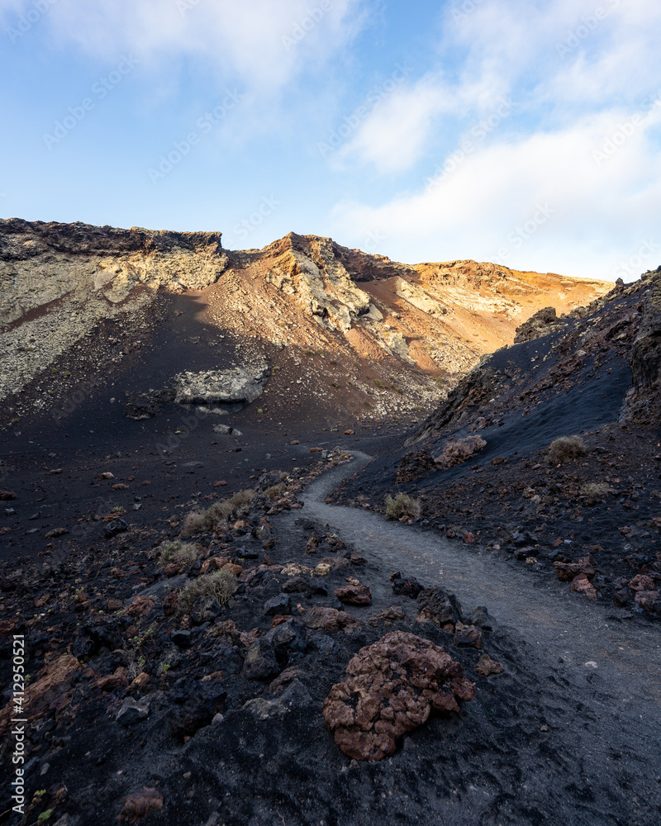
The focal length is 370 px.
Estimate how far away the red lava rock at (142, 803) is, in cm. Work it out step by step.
Endpoints: (116, 818), (162, 795)
Physical size ≈ 32.6 cm
Size in the image = √((162 - 116)² + (818 - 795)²) = 51 px
Depth = focal length × physical size / size in the image = 370 × 32.6 / 51 = 236.5 cm
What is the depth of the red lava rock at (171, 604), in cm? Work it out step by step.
Endpoints: (171, 592), (169, 616)
Physical size ≈ 35.5 cm
Size in the image = √((171 - 169)² + (616 - 592)²) = 24 px
Depth = focal length × physical size / size in the image = 370 × 35.5 / 24 = 547.3 cm
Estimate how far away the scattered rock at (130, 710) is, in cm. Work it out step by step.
Endpoints: (117, 712), (149, 711)
Physical size ≈ 27.7 cm
Size in the image = √((149 - 117)² + (712 - 711)²) = 32 px
Depth = focal length × physical size / size in the image = 370 × 27.7 / 32 = 320.3 cm
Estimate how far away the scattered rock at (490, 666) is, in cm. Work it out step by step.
Endpoints: (480, 657), (502, 672)
Physical size ≈ 26.5 cm
Size in the image = √((502 - 480)² + (672 - 657)²) = 27 px
Depth = focal length × physical size / size in the image = 370 × 26.5 / 27 = 363.1 cm
